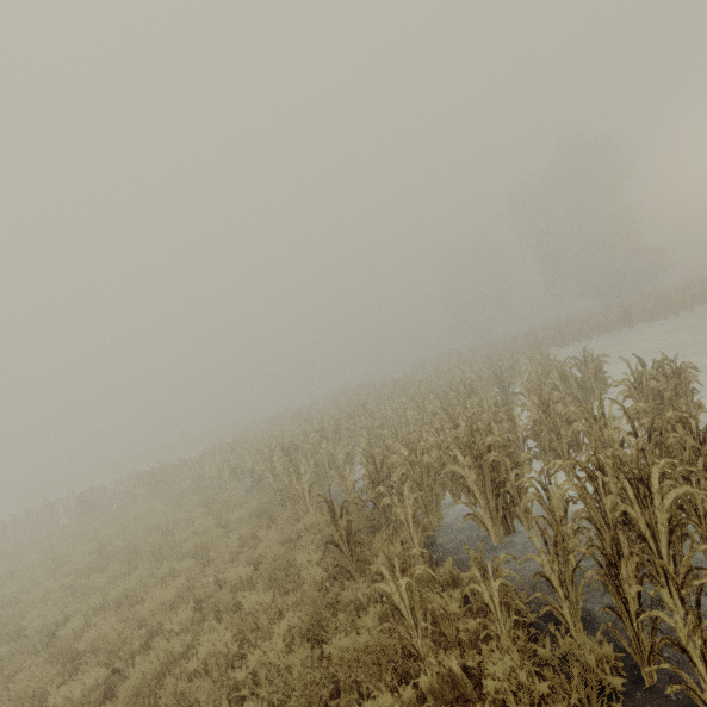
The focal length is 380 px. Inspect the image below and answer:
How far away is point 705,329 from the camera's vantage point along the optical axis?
18363mm

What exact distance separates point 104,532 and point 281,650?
12.9 m

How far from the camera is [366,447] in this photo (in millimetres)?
9566

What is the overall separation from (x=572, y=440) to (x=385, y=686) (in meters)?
6.89

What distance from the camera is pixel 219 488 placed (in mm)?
15919

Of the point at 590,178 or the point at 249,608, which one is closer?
the point at 249,608

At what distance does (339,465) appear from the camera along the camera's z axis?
1153 cm

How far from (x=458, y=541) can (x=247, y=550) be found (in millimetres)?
5326

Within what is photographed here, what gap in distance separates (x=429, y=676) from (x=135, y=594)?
7.33 metres

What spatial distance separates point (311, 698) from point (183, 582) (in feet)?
15.7

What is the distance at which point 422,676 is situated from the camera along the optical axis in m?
3.88

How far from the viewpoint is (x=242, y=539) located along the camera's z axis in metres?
9.87

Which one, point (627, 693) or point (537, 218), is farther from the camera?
point (537, 218)

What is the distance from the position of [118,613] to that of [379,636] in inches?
251

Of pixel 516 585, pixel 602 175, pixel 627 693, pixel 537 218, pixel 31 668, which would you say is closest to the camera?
pixel 627 693

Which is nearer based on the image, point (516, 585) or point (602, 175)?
point (516, 585)

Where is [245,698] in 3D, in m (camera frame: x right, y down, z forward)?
(-1.38, 4.43, 4.87)

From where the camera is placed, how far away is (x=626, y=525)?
4.59 m

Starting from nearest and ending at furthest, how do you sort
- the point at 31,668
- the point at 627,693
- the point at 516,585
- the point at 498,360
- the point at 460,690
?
the point at 627,693
the point at 460,690
the point at 516,585
the point at 31,668
the point at 498,360

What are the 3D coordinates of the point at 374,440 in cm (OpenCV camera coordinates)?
(69, 273, 1183)
